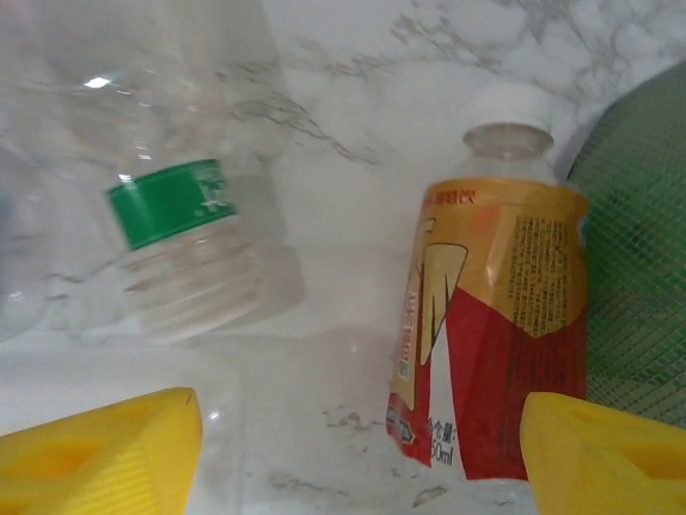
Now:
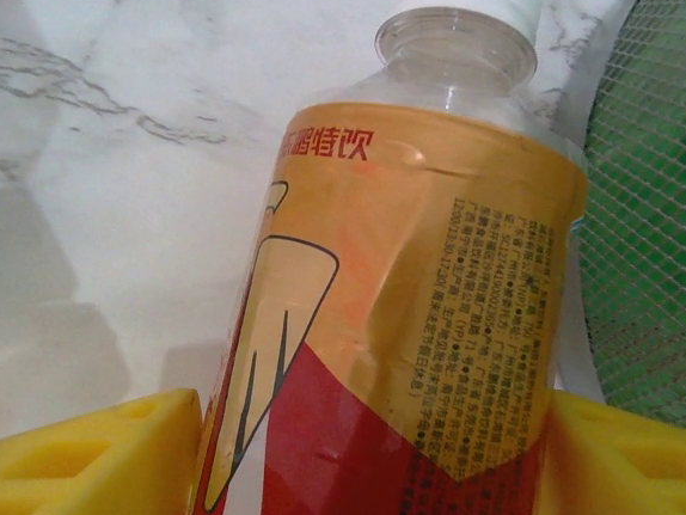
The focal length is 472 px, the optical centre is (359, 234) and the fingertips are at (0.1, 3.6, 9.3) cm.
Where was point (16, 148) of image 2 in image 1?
[268, 150]
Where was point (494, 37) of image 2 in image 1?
[528, 134]
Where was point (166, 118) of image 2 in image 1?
[347, 146]
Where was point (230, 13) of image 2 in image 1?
[388, 92]
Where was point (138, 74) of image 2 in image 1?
[336, 119]
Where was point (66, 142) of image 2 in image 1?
[294, 150]
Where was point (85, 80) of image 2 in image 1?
[308, 118]
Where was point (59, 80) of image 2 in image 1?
[295, 116]
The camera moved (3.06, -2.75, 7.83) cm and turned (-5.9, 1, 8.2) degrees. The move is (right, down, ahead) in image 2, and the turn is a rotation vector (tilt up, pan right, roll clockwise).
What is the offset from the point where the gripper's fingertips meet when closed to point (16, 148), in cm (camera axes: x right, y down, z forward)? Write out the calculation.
Same point in image 1: (268, 150)
Lens distortion: small
Without the rotation = (268, 150) rotated by (5.9, -1, -8.2) degrees = (242, 113)
Parallax in x = 242 − 16 = 226 px
Pixels from centre = 242 − 359 = -117 px
Depth = (focal length × move right − pixels from centre × move ahead) ÷ parallax = (472 × 3.06 − (-117) × 7.83) ÷ 226 = (1444.32 − (-916.11)) ÷ 226 = 2360.43 ÷ 226 = 10.4 cm
Right of the camera = (x − centre x) × depth ÷ focal length = (16 − 359) × 10.4 ÷ 472 = -7.6 cm
Down from the camera = (y − centre y) × depth ÷ focal length = (148 − 234) × 10.4 ÷ 472 = -1.9 cm
From the fingertips = (right, down, depth) − fingertips = (-7.6, -1.9, 10.4) − (0.1, 3.6, 9.3) = (-7.7, -5.5, 1.1) cm
If I closed now, would that point be between the fingertips? no
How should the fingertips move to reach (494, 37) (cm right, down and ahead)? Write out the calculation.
Same point in image 1: (528, 134)
Lens distortion: too large to triangulate
Depth by eye ≈ 8.5 cm
Right of the camera = (x − centre x) × depth ÷ focal length = (494 − 359) × 8.5 ÷ 472 = 2.4 cm
Down from the camera = (y − centre y) × depth ÷ focal length = (37 − 234) × 8.5 ÷ 472 = -3.5 cm
From the fingertips = (right, down, depth) − fingertips = (2.4, -3.5, 8.5) − (0.1, 3.6, 9.3) = (2.3, -7.1, -0.8) cm
If I closed now, would that point be between the fingertips? no
